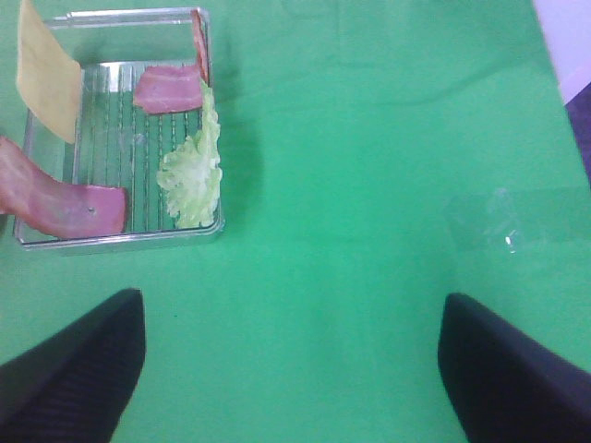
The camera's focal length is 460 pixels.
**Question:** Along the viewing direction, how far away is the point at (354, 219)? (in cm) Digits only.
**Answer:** 36.6

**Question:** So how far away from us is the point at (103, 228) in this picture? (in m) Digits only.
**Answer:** 0.347

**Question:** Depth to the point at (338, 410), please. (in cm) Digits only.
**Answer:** 31.7

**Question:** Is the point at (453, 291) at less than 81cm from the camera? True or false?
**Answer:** True.

